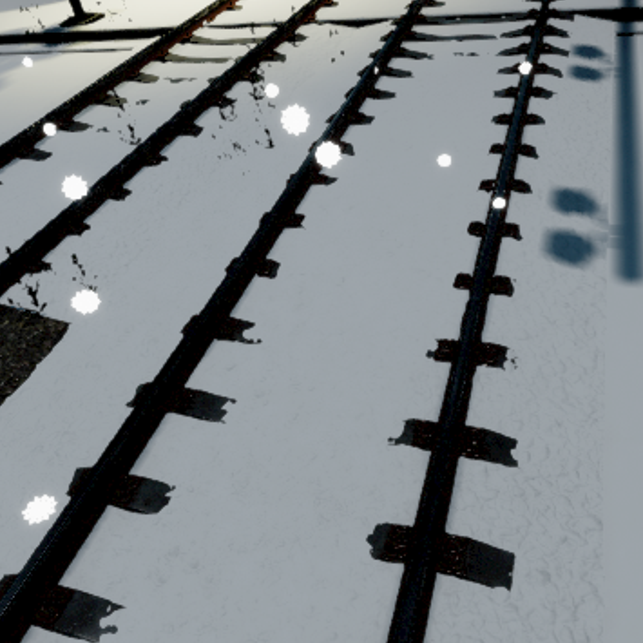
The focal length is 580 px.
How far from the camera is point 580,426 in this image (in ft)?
12.2

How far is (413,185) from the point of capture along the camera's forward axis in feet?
20.9

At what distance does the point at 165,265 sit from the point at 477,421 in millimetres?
3549

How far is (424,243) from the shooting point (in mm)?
5461

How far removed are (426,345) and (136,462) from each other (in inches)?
88.4

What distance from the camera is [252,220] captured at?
20.5 feet

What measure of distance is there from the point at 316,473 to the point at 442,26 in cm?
905

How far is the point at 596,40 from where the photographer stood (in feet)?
30.0

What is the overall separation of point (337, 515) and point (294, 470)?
48 centimetres

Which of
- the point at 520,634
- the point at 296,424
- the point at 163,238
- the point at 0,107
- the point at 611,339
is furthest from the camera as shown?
the point at 0,107

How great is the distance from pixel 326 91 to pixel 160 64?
364cm

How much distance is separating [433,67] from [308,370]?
628cm

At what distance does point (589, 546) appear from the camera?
3.07m

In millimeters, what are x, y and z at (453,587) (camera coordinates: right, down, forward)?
(709, 1424, 2883)

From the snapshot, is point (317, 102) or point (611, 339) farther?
point (317, 102)

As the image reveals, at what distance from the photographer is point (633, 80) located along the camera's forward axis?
321 inches

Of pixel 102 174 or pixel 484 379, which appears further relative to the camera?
pixel 102 174

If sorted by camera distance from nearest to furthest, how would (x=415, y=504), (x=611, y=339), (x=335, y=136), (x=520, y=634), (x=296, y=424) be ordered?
(x=520, y=634) → (x=415, y=504) → (x=296, y=424) → (x=611, y=339) → (x=335, y=136)

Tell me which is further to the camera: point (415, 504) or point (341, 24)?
point (341, 24)

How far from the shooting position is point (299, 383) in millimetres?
4277

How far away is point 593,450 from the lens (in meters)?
3.57

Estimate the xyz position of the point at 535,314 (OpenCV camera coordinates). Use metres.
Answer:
(1.69, -0.03, 4.56)

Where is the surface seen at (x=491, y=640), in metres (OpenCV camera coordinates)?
(0.85, 1.59, 2.65)
